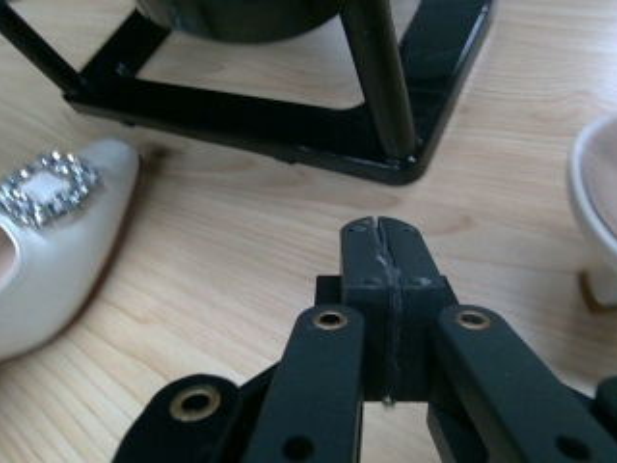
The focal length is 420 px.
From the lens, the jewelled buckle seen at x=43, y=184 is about 210 mm away.
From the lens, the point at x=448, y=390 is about 72 mm away.
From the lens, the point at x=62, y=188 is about 204 mm away.
